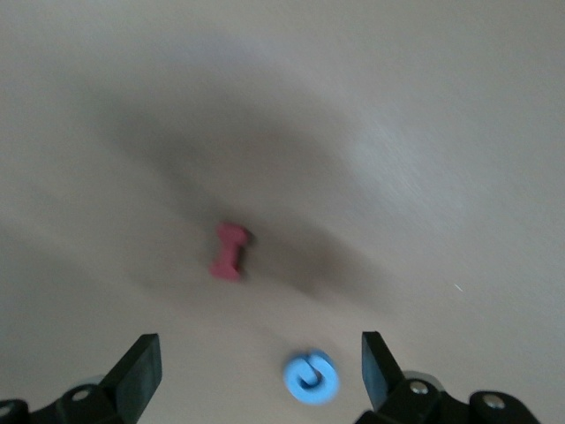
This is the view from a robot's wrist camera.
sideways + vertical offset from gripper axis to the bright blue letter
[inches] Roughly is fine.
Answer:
1 in to the right, 2 in down
